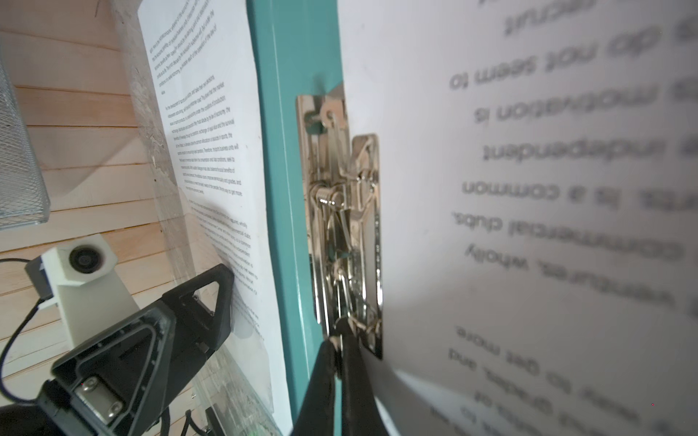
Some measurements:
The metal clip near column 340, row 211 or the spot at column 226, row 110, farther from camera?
spot at column 226, row 110

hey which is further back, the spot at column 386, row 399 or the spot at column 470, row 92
spot at column 386, row 399

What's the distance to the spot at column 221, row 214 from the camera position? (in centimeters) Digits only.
18

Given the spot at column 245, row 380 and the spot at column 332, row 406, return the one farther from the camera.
spot at column 245, row 380

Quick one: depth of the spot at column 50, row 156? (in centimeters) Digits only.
41

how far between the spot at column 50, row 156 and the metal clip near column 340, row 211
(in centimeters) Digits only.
60

